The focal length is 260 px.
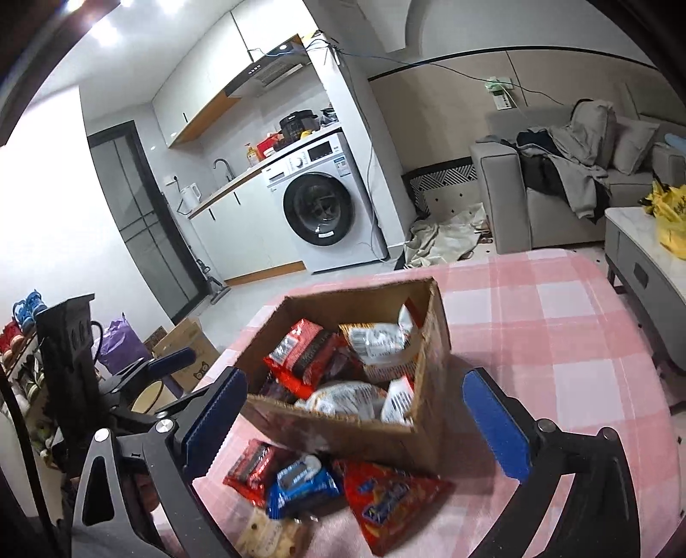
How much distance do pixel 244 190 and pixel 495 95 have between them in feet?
7.209

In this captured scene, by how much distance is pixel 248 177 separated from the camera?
193.4 cm

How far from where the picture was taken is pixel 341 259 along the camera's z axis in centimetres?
201.8

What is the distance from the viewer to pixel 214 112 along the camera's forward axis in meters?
1.949

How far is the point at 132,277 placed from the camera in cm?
135.6

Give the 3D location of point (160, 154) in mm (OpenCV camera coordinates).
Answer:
(-2196, -1577, 2033)

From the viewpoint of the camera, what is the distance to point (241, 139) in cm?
223.3

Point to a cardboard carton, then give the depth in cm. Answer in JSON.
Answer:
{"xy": [203, 352], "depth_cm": 143.4}

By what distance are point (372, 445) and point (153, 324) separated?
196.9 centimetres

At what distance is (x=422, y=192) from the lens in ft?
6.630

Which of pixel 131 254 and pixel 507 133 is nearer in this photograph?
pixel 507 133

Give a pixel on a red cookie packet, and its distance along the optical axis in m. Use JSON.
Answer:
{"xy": [253, 468], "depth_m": 0.231}

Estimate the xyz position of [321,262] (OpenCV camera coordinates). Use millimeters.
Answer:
(-273, -256, 2099)

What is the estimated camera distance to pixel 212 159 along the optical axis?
247.0cm

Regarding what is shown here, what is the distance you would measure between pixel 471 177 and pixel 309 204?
129.1 cm

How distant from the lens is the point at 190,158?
236.7 cm

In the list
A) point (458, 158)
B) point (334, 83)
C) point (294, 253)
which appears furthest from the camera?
point (294, 253)

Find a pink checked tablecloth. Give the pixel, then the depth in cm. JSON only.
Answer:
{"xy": [558, 326], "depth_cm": 27.2}

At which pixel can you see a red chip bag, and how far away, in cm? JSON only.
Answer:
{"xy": [390, 507], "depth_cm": 15.2}

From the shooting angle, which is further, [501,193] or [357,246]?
[357,246]

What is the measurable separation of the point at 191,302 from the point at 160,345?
1.430m

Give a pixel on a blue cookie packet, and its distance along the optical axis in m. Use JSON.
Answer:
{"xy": [300, 485], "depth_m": 0.196}

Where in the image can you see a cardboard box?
[433,356]
